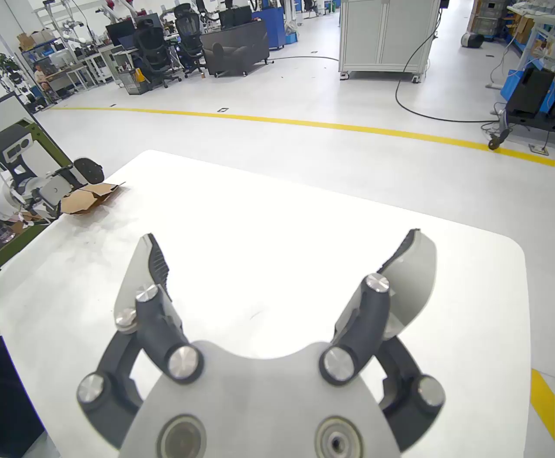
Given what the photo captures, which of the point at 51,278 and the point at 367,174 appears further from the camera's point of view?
the point at 367,174

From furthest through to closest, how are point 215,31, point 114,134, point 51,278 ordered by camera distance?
point 215,31
point 114,134
point 51,278

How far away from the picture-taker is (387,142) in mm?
1188

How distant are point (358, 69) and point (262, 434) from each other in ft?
7.402

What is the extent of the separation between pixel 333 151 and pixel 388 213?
935 millimetres

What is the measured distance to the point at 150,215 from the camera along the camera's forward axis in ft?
1.651

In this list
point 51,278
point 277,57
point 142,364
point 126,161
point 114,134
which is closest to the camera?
point 142,364

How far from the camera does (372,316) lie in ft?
0.217

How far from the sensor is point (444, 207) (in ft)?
2.754

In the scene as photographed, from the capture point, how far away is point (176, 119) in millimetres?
2090

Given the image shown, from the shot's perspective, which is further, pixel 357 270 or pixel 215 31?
pixel 215 31

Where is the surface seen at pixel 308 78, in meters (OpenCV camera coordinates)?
(0.394, -1.457, 2.103)

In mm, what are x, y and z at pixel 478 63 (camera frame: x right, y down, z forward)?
(2040, -1505, 1751)

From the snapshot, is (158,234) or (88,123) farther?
(88,123)

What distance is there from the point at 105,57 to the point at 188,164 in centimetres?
494.8

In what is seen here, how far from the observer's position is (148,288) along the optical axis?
8.1 cm

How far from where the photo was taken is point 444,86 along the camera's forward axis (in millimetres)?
1508

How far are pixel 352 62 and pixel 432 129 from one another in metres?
0.969

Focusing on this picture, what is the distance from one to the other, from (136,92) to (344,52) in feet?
10.322

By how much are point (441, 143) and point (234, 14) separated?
274.4cm

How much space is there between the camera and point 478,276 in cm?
29.2

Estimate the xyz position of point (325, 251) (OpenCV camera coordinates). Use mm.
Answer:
(98, 61, 370)

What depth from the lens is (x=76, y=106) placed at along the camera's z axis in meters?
3.398
